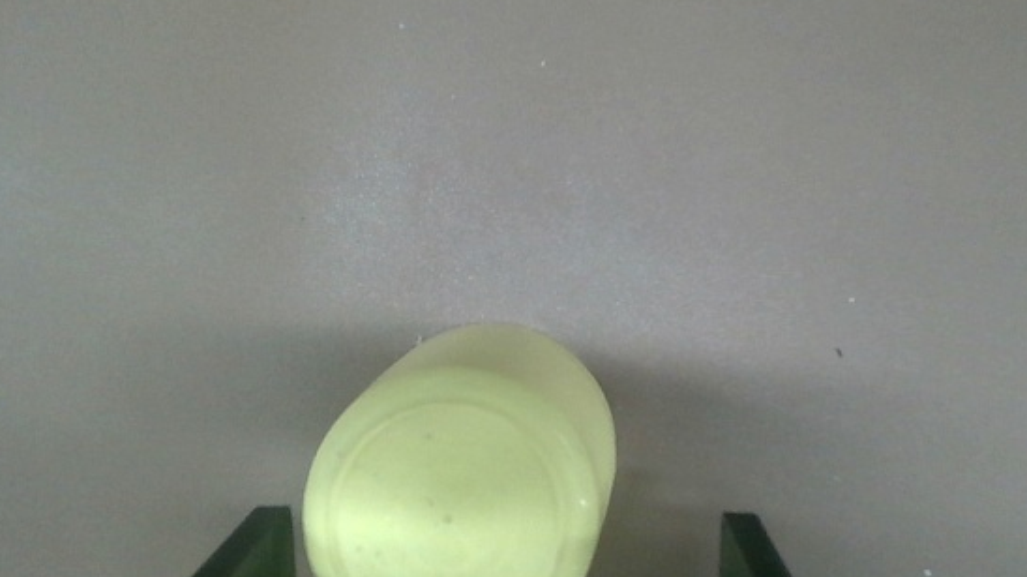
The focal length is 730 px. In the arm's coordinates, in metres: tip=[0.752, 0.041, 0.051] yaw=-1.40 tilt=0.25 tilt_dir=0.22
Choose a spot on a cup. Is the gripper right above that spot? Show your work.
Cup: pixel (461, 501)
Going straight down, the gripper lands at: (513, 530)
Offset right in the image ~ -0.008 m
Offset up in the image ~ 0.013 m
Image right, in the arm's axes = (cos(yaw), sin(yaw)) = (cos(-1.40), sin(-1.40)) = (0.170, -0.985)
Image up, in the arm's axes = (-sin(yaw), cos(yaw)) = (0.985, 0.170)
Move = offset right * image right + offset up * image up = -0.008 * (0.170, -0.985) + 0.013 * (0.985, 0.170) = (0.011, 0.010) m
Target = tip + move = (0.752, 0.041) + (0.011, 0.010) = (0.763, 0.051) m
Length of the move = sqrt(0.011**2 + 0.010**2) = 0.015 m
Lined up (within 0.02 m)? 0.015 < 0.02, so yes
